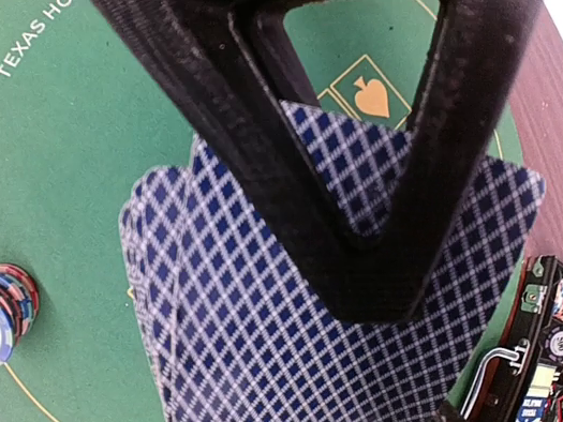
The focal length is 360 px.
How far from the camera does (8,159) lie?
0.168 meters

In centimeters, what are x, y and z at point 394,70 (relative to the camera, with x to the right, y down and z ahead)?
(8.4, -10.7, 25.1)

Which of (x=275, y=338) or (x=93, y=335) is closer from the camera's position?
(x=275, y=338)

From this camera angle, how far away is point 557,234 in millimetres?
321

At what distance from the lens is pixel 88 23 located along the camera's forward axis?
18.4cm

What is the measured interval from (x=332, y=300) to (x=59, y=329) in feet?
0.602

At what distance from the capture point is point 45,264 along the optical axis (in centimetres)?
17.4

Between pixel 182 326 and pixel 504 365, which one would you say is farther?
pixel 504 365

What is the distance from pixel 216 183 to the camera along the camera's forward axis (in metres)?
0.061

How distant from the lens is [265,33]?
69mm

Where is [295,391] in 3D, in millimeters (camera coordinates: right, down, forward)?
(2, 34, 63)

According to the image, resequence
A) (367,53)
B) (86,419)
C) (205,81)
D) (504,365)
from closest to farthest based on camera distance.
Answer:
(205,81) → (86,419) → (367,53) → (504,365)

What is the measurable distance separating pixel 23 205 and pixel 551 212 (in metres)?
0.463

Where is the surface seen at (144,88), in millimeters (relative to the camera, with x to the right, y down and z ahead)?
(-81, -71, 195)

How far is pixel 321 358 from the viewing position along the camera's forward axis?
0.209 ft

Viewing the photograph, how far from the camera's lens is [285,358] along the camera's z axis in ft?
0.202

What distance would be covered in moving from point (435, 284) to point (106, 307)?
0.597 feet

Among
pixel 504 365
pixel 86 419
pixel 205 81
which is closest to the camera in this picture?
pixel 205 81

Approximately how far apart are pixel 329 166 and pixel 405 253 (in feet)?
0.063

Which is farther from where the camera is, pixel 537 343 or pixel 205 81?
pixel 537 343

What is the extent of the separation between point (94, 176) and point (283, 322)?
16.7cm

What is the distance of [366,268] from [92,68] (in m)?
0.202

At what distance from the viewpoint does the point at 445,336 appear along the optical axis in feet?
0.204
